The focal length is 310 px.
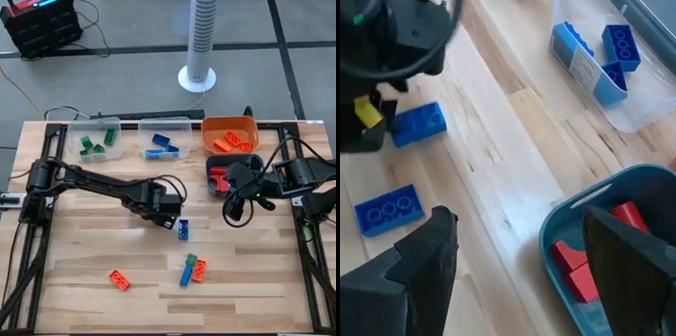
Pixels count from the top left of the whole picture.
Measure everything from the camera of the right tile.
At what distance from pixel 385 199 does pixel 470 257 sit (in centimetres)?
10.7

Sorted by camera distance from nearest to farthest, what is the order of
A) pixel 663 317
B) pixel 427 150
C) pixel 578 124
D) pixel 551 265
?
pixel 663 317, pixel 551 265, pixel 427 150, pixel 578 124

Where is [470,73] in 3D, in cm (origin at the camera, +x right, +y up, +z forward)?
(-5.0, 12.6, 40.8)

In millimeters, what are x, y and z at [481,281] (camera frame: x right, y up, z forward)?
(-27, -115, 307)

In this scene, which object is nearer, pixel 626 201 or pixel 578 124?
pixel 626 201

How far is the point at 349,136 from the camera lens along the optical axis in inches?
9.41

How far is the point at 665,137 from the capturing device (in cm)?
39.0

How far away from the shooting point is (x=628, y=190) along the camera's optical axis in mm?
312

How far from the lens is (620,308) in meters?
0.081

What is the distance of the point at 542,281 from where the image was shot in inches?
12.29

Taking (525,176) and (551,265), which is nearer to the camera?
(551,265)

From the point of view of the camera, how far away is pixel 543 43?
43.7cm

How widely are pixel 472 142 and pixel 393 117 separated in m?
0.114

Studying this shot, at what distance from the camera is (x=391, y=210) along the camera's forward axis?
0.312 m

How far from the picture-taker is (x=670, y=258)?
0.231 feet

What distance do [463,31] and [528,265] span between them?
12.98 inches

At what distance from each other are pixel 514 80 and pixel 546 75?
0.144 ft

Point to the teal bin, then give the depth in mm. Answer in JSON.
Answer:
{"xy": [673, 201], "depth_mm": 293}
